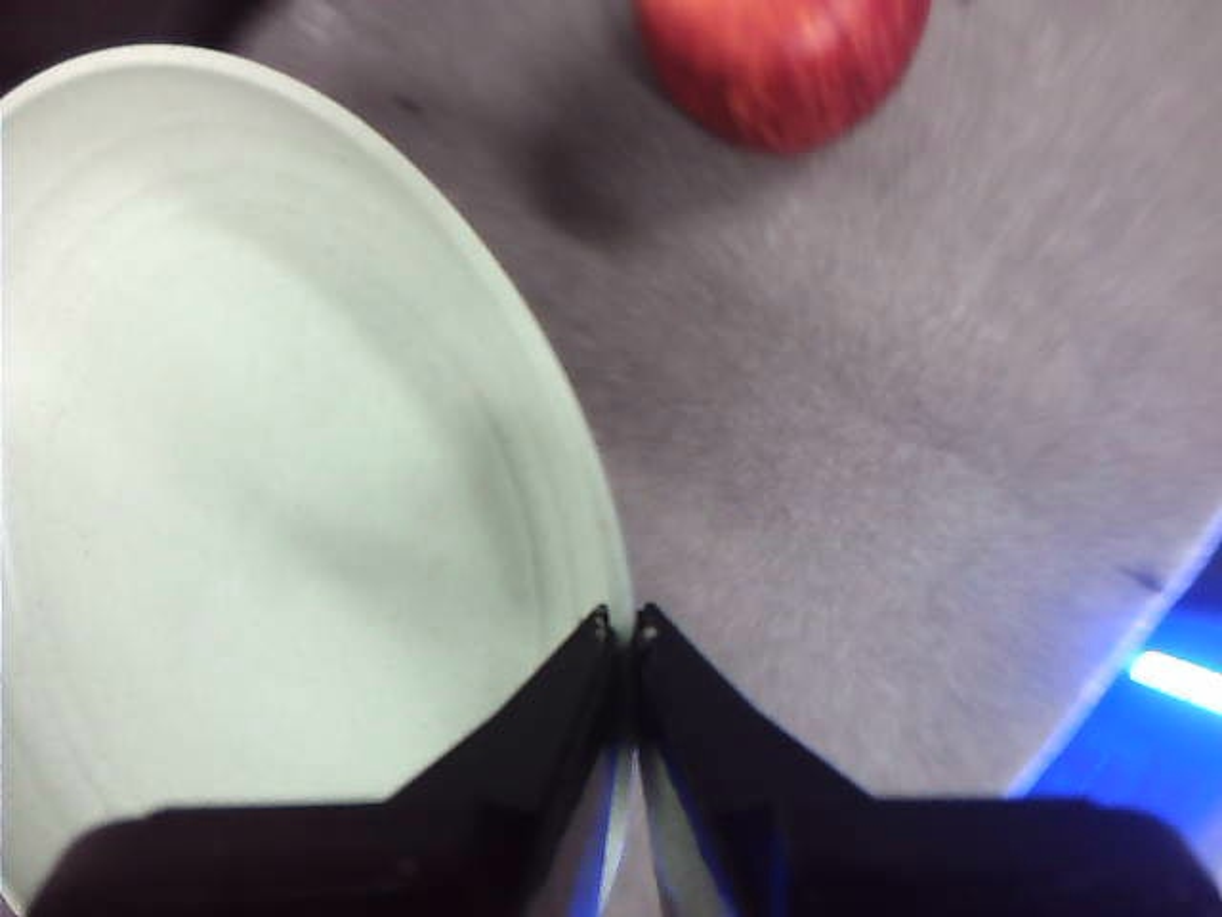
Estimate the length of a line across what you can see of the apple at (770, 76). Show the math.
Actual size ~ 5.9 cm
Opposite edges: (659, 76), (900, 76)
Size in the image = 900 - 659 = 241 px
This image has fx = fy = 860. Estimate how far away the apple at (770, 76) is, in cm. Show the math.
Distance from the camera = focal length * actual size / size in the image = 860 * 5.9 / 241 = 21.1 cm
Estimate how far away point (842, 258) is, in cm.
24.3
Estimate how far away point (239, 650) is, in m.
0.18
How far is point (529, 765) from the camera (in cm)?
8.5
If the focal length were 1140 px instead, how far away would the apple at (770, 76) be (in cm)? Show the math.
Distance from the camera = focal length * actual size / size in the image = 1140 * 5.9 / 241 = 27.9 cm
